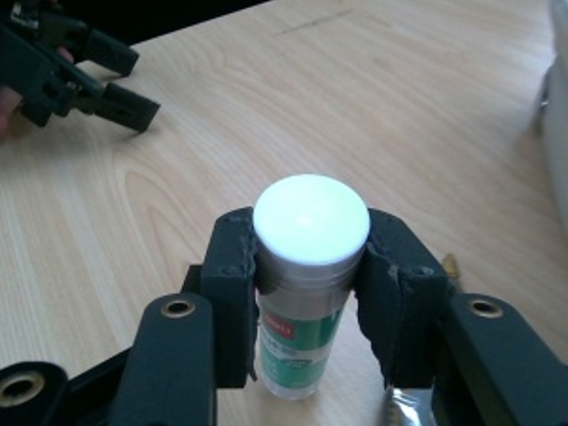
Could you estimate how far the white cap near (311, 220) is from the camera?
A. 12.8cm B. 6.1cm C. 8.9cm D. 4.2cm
C
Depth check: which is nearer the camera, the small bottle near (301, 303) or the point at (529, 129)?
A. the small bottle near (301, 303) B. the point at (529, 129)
A
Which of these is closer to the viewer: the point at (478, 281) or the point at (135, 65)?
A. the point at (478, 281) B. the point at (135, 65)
A
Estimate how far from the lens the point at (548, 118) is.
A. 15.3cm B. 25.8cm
B
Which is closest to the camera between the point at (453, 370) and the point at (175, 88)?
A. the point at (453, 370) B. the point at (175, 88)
A
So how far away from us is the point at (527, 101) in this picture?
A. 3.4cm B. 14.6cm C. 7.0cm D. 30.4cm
D
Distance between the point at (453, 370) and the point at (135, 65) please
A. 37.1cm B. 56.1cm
A
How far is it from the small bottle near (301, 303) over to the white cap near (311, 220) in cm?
1.9cm
